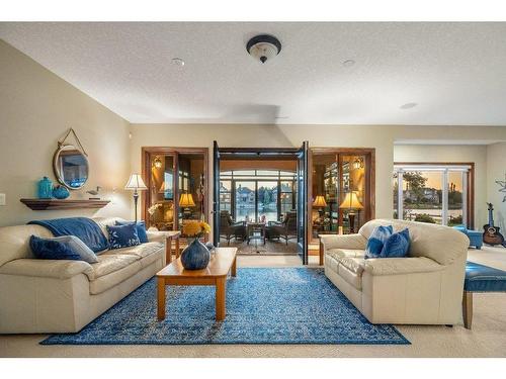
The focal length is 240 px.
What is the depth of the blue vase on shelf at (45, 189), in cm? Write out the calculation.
Edges: (44, 176), (44, 199)
Real size ~ 26.7 cm
Size in the image = 199 - 176 = 23 px
Distance = focal length * real size / size in the image = 240 * 26.7 / 23 = 278.6 cm
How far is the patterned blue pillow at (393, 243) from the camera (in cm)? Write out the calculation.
Edges: (383, 243), (410, 243)
Real size ~ 27.1 cm
Size in the image = 410 - 383 = 27 px
Distance = focal length * real size / size in the image = 240 * 27.1 / 27 = 240.9 cm
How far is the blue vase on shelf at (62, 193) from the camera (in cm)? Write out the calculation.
Edges: (52, 192), (69, 192)
Real size ~ 22.0 cm
Size in the image = 69 - 52 = 17 px
Distance = focal length * real size / size in the image = 240 * 22.0 / 17 = 310.6 cm
